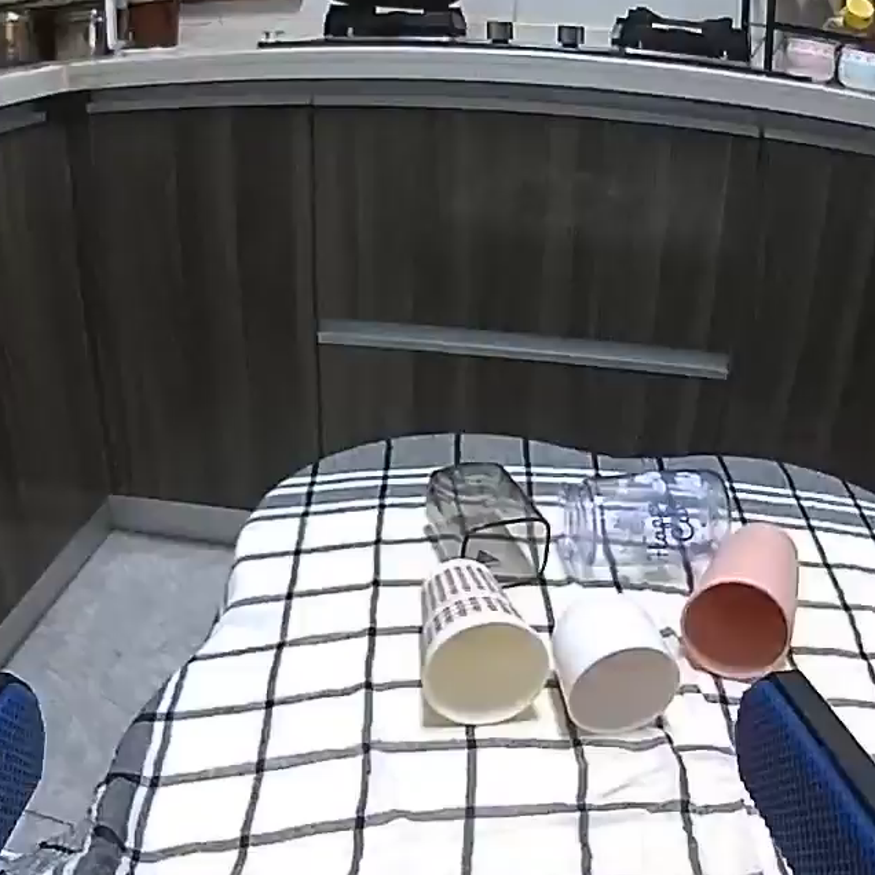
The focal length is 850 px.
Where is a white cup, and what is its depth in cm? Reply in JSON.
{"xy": [617, 669], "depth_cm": 44.9}
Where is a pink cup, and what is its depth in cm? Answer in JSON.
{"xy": [739, 619], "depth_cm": 51.4}
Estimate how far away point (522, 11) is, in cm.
146.0
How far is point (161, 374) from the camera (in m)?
1.312
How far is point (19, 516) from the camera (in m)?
1.165
